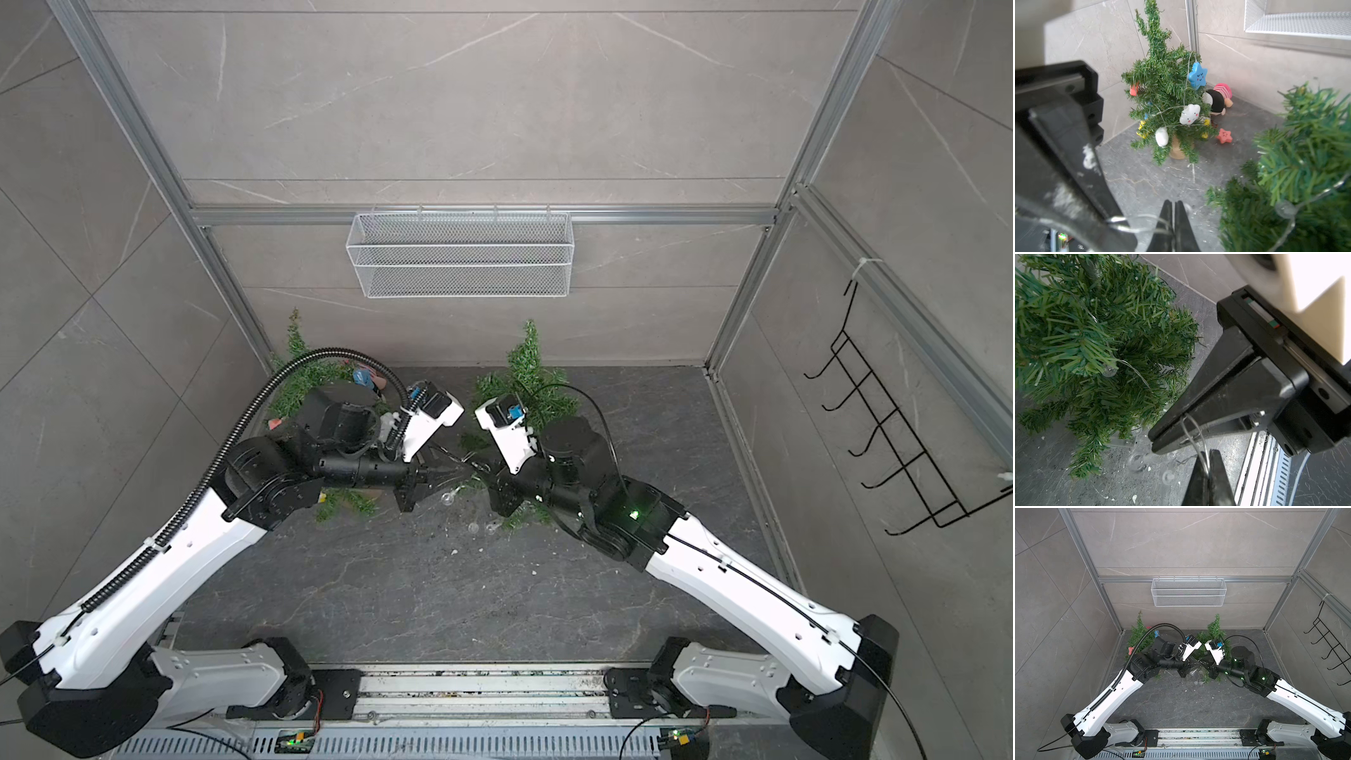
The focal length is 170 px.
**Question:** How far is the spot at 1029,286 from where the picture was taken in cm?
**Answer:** approx. 13.7 cm

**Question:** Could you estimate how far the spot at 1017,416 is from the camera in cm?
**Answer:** approx. 40.8 cm

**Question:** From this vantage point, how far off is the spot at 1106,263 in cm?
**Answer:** approx. 15.1 cm

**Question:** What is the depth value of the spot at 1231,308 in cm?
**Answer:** approx. 9.1 cm

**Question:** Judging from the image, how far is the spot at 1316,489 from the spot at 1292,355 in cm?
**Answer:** approx. 54.6 cm

